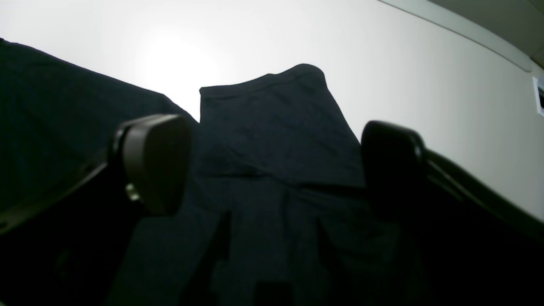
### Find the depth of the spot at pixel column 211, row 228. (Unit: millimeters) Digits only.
247

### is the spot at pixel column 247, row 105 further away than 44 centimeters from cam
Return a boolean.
false

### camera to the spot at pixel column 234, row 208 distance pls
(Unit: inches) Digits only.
10.2

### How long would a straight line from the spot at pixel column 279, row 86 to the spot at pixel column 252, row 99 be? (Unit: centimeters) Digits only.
4.5

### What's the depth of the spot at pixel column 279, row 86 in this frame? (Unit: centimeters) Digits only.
32.8

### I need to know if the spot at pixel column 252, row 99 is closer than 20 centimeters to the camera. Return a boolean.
false

